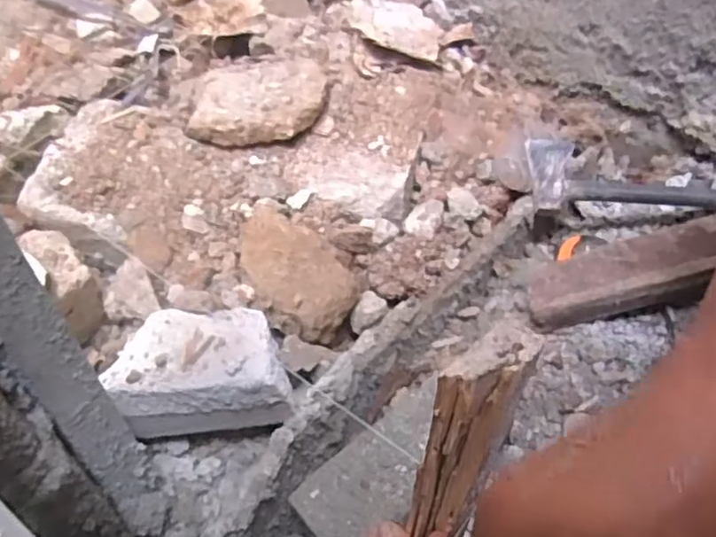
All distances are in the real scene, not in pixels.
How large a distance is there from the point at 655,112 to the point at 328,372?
21.16 inches

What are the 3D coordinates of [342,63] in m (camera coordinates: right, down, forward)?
(-0.019, -0.257, 0.801)

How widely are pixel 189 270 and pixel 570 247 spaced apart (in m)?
0.396

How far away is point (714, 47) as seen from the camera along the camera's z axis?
699 millimetres

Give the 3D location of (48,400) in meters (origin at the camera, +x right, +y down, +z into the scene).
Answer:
(-0.193, 0.082, 0.398)

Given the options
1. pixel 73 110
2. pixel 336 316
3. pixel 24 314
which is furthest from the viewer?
pixel 73 110

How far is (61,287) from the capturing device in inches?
22.88

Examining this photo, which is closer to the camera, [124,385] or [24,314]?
[24,314]

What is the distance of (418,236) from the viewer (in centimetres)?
66.8

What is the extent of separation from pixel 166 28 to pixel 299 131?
0.296 meters

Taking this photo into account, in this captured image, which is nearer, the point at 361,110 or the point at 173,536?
the point at 173,536

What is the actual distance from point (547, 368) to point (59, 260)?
47.7 cm

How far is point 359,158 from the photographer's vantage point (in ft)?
2.325

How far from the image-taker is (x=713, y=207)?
69.2cm

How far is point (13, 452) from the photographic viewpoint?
363 millimetres

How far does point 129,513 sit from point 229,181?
337mm

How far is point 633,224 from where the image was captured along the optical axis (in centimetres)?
73.5

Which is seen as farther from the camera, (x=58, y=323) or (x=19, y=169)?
(x=19, y=169)

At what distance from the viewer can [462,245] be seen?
2.257 ft

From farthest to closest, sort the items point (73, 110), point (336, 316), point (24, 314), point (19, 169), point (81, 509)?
point (73, 110) → point (19, 169) → point (336, 316) → point (81, 509) → point (24, 314)

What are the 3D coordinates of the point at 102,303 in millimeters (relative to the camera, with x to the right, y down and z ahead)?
(-250, 34, 626)

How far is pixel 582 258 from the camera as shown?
0.644m

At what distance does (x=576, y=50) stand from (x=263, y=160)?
0.423 metres
